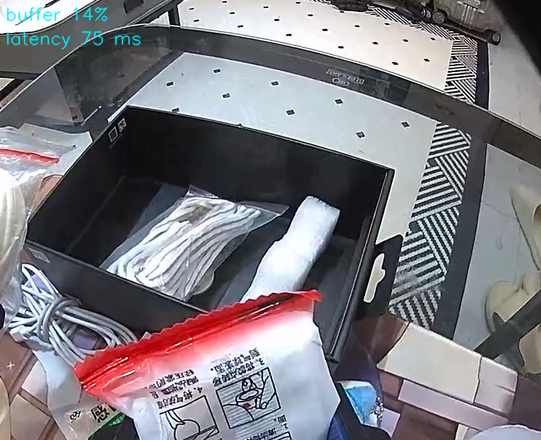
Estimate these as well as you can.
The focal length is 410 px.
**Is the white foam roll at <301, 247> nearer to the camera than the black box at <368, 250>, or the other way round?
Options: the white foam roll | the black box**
the black box

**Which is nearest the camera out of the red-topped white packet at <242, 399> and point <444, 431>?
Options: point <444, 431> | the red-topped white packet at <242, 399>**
the red-topped white packet at <242, 399>

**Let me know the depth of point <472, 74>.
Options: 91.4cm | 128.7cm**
128.7cm

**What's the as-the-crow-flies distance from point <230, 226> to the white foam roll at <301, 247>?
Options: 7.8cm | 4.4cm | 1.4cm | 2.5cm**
4.4cm

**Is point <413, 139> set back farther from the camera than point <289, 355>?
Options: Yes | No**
Yes

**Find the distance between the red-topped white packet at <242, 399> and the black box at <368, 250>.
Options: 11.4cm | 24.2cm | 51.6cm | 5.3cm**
11.4cm

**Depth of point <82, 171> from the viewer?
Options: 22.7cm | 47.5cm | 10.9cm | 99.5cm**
22.7cm

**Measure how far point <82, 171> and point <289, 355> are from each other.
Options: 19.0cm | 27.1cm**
19.0cm

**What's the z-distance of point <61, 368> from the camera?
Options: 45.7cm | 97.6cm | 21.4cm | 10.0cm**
21.4cm

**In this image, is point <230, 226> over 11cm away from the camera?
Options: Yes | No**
Yes

